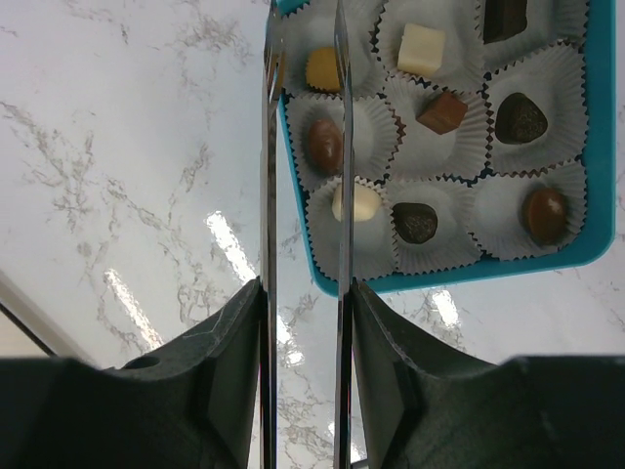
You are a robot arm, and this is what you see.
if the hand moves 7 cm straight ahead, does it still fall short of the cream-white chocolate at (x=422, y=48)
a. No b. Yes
b.

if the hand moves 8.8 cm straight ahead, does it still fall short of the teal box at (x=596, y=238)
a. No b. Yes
a.

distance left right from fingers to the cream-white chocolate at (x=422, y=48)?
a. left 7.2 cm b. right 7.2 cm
b.

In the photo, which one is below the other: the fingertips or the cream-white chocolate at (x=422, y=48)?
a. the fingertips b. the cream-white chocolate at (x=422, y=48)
a.

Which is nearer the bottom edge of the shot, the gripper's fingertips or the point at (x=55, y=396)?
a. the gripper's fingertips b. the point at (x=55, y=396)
b.

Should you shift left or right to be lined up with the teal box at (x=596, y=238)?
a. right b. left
a.

